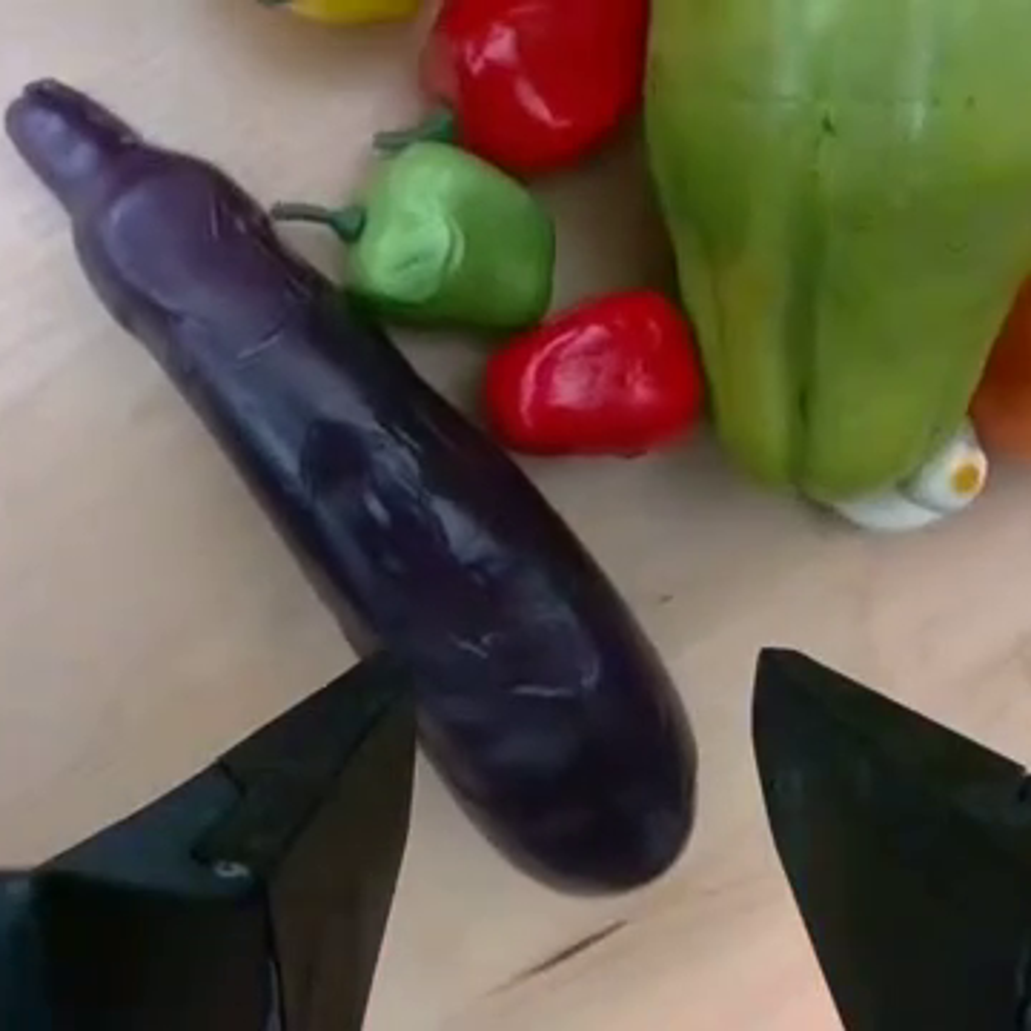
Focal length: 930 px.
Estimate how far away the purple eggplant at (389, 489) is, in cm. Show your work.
Physical size ≈ 13.3 cm
Edges: (133, 129), (661, 871)
Apparent size = √((661 − 133)² + (871 − 129)²) = 911 px
Distance = focal length × physical size / apparent size = 930 × 13.3 / 911 = 13.6 cm
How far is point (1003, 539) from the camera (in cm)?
20.9
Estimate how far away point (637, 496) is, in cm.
18.4
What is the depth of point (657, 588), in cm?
19.1
